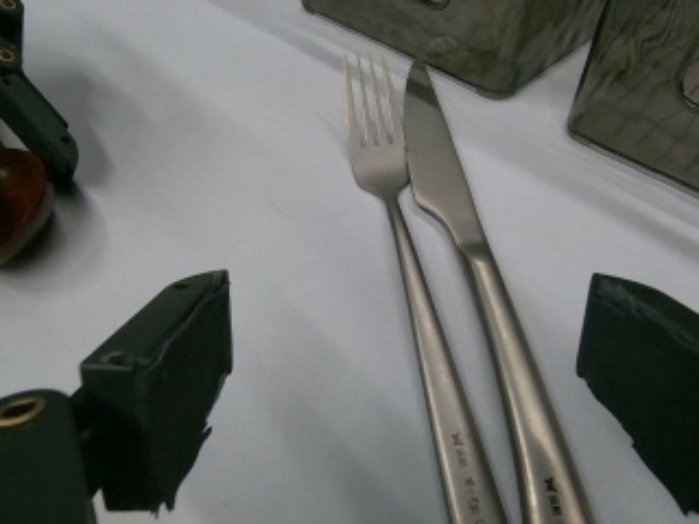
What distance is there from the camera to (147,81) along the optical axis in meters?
0.247

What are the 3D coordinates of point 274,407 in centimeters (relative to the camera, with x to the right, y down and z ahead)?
(-2.1, 4.1, 13.3)

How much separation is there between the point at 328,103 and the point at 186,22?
0.129m

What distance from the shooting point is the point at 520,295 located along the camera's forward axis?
5.87 inches

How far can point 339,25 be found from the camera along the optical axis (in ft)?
0.881

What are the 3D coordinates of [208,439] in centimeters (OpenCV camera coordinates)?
(-3.8, 4.8, 12.9)

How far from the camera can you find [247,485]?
0.121m

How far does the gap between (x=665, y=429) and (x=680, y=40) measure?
134mm

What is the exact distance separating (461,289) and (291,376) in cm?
6.0

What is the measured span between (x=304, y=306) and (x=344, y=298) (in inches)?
0.51

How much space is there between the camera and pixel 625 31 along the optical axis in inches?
6.21

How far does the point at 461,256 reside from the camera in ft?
0.522

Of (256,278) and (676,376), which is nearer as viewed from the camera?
(676,376)

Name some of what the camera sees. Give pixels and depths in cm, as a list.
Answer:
- steel fork (409, 263): 15.9 cm

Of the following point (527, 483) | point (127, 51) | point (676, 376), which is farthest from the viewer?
point (127, 51)

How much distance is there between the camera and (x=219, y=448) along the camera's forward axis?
0.128 m

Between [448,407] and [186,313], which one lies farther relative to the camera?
[448,407]

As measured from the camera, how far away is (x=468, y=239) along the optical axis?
162 mm
